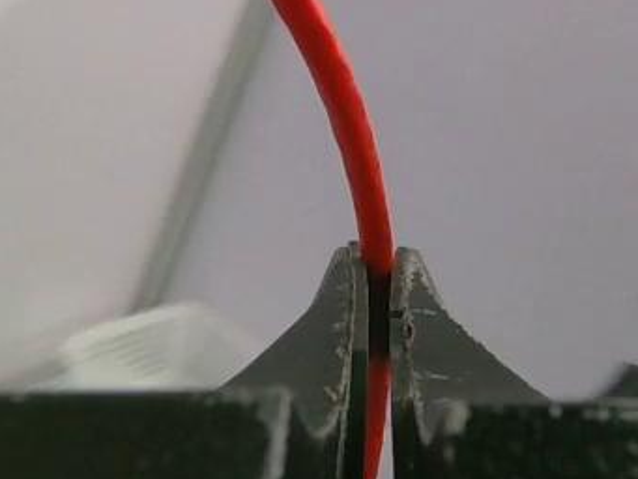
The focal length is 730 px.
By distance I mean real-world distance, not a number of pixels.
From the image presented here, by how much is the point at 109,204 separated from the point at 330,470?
976mm

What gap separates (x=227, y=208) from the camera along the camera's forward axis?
105.6cm

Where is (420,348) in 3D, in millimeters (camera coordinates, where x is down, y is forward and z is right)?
(14, 92, 13)

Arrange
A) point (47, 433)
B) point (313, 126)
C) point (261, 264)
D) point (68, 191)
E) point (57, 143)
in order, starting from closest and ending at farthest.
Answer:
point (47, 433) < point (57, 143) < point (68, 191) < point (313, 126) < point (261, 264)

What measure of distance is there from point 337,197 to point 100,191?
30.2 centimetres

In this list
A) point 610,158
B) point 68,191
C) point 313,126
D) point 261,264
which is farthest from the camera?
point 261,264

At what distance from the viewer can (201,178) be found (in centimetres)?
106.9

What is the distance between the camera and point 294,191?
99.7 centimetres

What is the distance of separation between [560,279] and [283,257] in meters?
0.378

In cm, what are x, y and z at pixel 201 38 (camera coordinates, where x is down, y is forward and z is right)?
(-26.3, 95.3, -15.3)

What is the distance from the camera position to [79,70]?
2.661 feet

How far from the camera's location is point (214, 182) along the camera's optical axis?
3.477 ft

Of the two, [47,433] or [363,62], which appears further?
[363,62]

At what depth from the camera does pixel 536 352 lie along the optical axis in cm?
86.7

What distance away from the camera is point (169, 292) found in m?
1.130

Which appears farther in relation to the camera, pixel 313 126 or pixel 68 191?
pixel 313 126

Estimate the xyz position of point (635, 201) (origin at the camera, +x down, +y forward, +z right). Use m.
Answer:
(-0.042, 0.780, 0.351)

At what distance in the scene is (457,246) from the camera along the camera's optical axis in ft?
2.927

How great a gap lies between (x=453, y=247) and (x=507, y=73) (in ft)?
0.725

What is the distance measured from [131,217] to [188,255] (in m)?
0.105

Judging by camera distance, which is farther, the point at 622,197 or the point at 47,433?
the point at 622,197

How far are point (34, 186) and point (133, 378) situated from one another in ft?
1.096

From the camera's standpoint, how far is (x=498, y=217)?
86.1 centimetres
